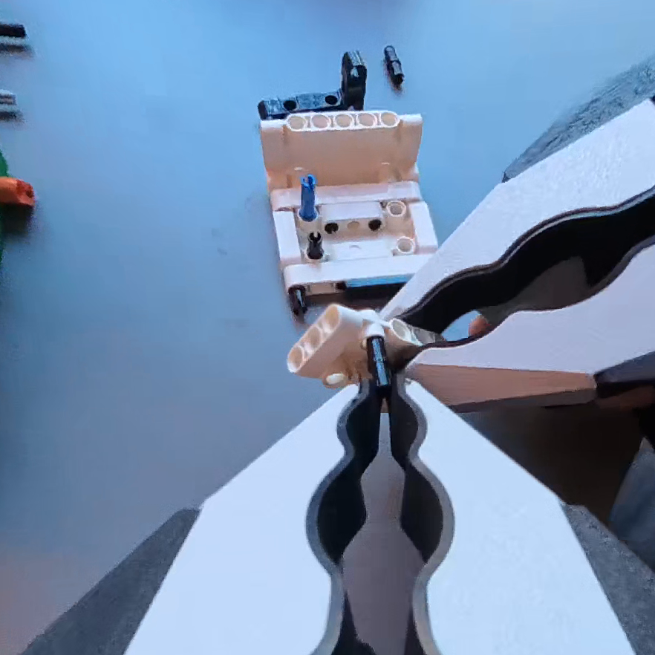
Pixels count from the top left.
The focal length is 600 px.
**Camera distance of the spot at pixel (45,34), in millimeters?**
Maybe 270 millimeters.

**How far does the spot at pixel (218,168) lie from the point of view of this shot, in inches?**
Roughly 9.6 inches.

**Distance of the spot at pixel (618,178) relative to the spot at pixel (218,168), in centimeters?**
Around 14.5 centimeters, point to point.

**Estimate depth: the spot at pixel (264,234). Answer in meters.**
0.230 meters, roughly.

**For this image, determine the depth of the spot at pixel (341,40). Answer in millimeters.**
Its depth is about 282 millimeters.

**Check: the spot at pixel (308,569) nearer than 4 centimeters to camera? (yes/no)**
no

